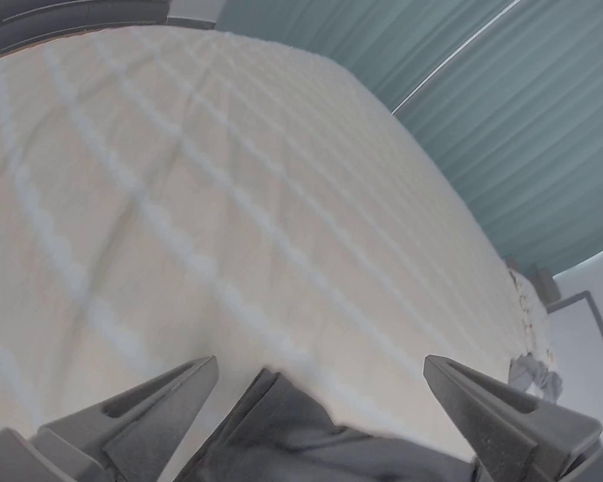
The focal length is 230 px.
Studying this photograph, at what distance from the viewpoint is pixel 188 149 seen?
0.216 meters

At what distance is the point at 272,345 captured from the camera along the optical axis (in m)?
0.171

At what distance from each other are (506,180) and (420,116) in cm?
67.2

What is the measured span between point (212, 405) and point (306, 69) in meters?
0.786

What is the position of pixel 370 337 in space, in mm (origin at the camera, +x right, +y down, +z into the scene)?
(76, 107, 229)

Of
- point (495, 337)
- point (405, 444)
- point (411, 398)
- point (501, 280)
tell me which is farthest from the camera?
point (501, 280)

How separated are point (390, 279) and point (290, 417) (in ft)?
0.728

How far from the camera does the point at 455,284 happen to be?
42.6 cm

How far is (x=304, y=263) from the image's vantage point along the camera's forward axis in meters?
0.230

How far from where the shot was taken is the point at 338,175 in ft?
1.152

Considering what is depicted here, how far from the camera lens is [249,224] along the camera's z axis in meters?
0.215

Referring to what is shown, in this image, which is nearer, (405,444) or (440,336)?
(405,444)

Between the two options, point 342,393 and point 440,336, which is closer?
point 342,393

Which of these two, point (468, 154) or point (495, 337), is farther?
point (468, 154)

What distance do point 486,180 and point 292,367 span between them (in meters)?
1.549

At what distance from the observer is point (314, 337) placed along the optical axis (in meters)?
0.195

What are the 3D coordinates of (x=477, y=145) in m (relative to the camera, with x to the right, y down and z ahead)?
(1.023, -0.579, 1.042)

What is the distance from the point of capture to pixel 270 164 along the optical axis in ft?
0.901

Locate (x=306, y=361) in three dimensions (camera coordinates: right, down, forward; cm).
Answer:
(0.3, 10.3, 17.8)

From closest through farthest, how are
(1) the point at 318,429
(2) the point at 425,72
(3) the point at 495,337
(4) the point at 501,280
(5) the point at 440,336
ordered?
(1) the point at 318,429
(5) the point at 440,336
(3) the point at 495,337
(4) the point at 501,280
(2) the point at 425,72

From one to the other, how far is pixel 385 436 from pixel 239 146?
36.6 cm

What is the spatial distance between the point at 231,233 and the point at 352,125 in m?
0.474

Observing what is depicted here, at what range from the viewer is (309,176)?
307 millimetres
